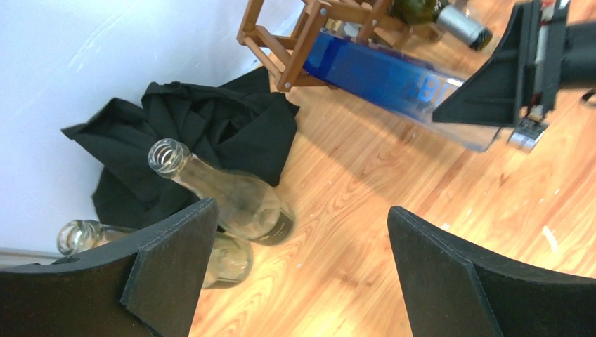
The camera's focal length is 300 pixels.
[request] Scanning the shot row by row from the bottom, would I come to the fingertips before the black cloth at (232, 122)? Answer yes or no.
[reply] Yes
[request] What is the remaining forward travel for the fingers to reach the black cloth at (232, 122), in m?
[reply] ~0.308 m
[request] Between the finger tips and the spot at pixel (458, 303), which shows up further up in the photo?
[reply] The finger tips
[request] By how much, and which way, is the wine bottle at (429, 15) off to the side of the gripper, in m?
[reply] Right: 0.166 m
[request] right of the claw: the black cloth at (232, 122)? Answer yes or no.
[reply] No
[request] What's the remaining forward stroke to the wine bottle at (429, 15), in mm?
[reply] ~349 mm
